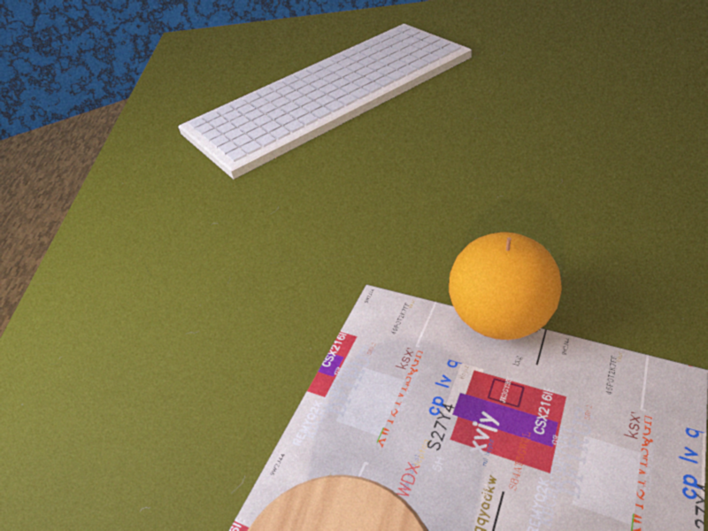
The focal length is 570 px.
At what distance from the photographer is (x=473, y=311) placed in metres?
0.387

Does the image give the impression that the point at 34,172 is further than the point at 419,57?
Yes

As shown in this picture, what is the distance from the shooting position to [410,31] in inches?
30.59

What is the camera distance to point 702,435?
352 millimetres

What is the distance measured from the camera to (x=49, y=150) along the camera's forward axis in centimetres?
257.6

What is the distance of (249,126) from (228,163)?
0.068 metres

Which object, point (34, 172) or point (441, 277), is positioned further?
point (34, 172)

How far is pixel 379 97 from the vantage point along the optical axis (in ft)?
2.206

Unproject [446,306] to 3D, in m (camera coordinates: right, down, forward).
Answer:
(0.073, 0.033, 0.448)

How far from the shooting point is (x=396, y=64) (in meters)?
0.714

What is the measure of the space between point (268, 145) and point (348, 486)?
1.472ft

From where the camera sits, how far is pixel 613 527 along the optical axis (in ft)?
1.053

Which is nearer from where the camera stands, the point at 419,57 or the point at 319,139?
the point at 319,139

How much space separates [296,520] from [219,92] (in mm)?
633

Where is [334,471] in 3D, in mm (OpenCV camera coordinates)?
(-12, 132, 363)

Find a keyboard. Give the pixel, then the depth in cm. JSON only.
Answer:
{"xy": [319, 98], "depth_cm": 67.3}

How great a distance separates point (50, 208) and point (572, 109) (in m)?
2.177

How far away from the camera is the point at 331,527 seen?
0.231 metres
